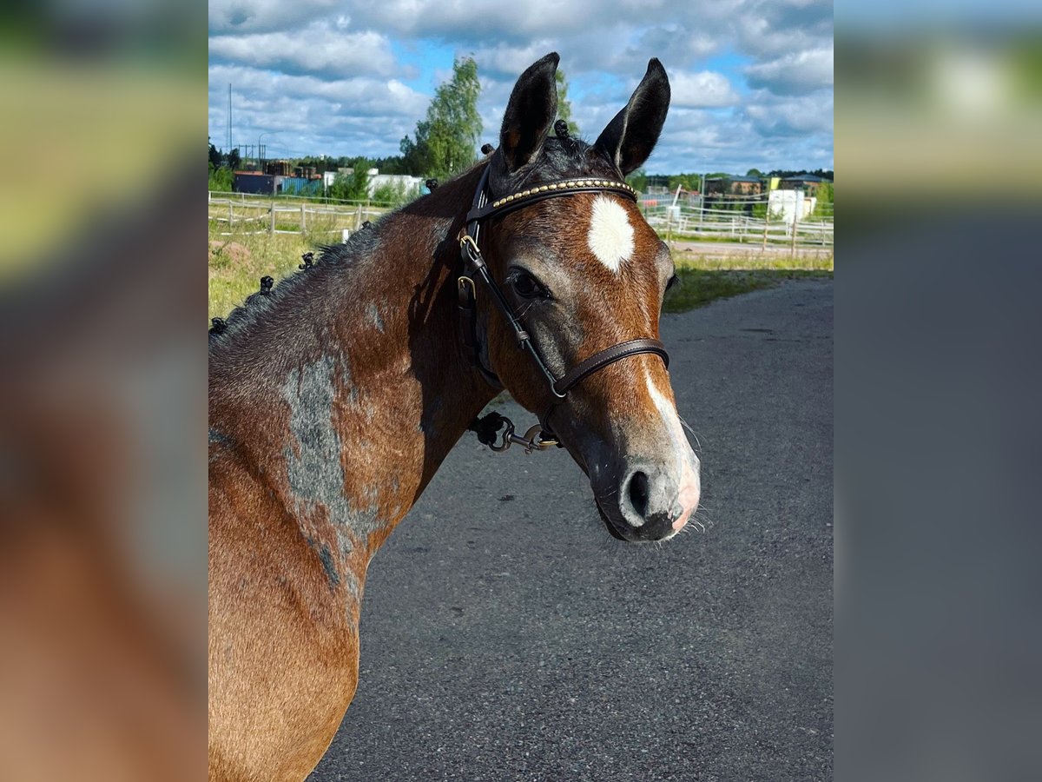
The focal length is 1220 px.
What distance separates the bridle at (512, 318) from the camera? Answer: approx. 4.1 ft
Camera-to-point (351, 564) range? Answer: approx. 4.2 ft
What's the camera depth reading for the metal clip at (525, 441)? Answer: approx. 4.5 ft
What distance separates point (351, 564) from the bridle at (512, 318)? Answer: approx. 1.0 ft
